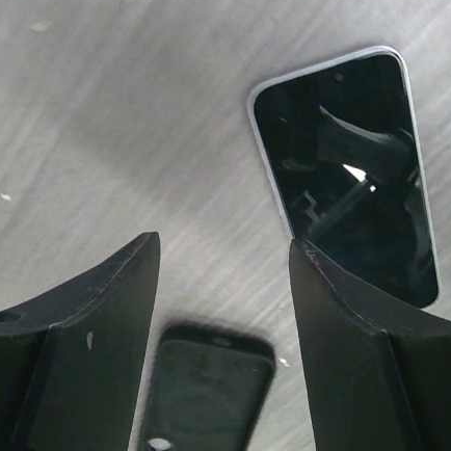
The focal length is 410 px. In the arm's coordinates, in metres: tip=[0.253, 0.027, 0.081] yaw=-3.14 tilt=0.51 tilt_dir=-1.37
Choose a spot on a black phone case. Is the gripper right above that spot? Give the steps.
Black phone case: at (211, 375)
Where the gripper would land: (239, 187)
Offset right in the picture ≈ -0.015 m
Offset up in the picture ≈ -0.128 m
Picture right, in the arm's axes = (cos(yaw), sin(yaw)) = (cos(-3.14), sin(-3.14)) = (-1.000, -0.002)
Picture up, in the arm's axes = (-sin(yaw), cos(yaw)) = (0.002, -1.000)
Move = offset right × picture right + offset up × picture up = -0.015 × (-1.000, -0.002) + (-0.128) × (0.002, -1.000) = (0.015, 0.128) m
New position = tip + move = (0.253, 0.027) + (0.015, 0.128) = (0.268, 0.155) m
Distance to move = √(0.015² + 0.128²) = 0.129 m
Lined up (within 0.02 m)? 0.129 ≥ 0.02, so no
